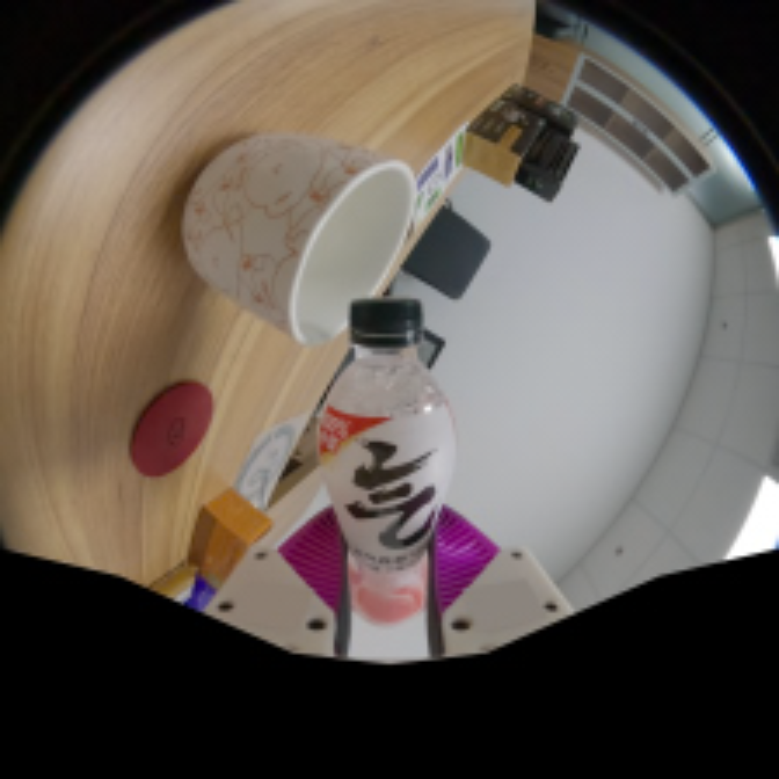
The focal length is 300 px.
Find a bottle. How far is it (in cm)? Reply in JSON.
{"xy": [384, 432], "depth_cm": 8.7}
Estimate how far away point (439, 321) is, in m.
1.565
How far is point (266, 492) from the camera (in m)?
0.525
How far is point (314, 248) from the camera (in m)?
0.155
